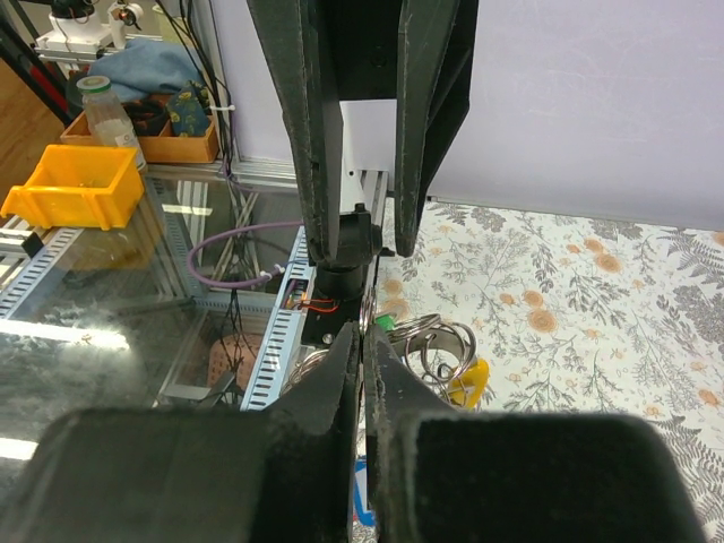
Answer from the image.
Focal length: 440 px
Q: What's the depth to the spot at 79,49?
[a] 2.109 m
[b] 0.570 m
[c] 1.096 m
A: c
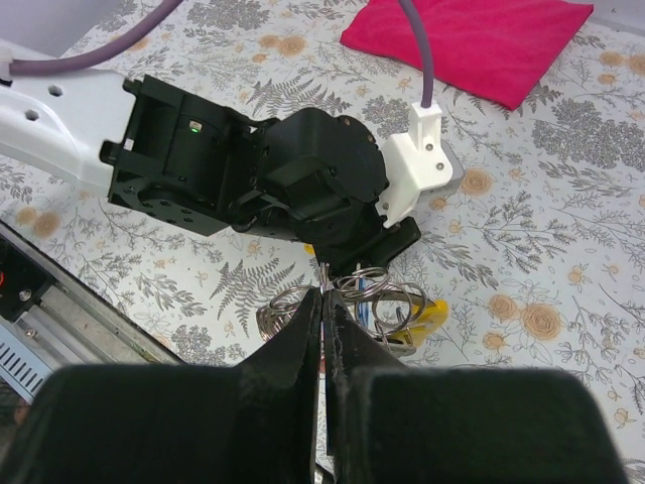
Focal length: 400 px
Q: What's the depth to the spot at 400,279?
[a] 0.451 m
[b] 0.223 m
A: a
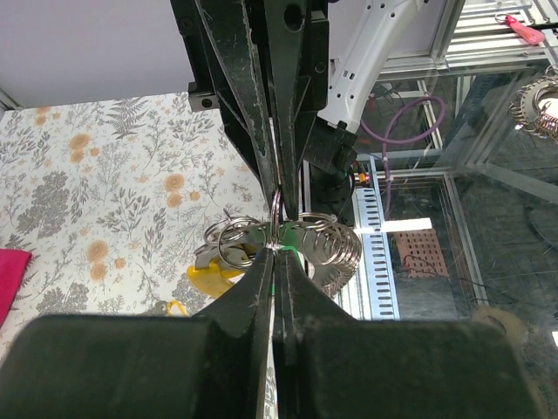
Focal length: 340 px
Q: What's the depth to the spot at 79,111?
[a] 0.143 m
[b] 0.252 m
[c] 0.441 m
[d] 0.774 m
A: d
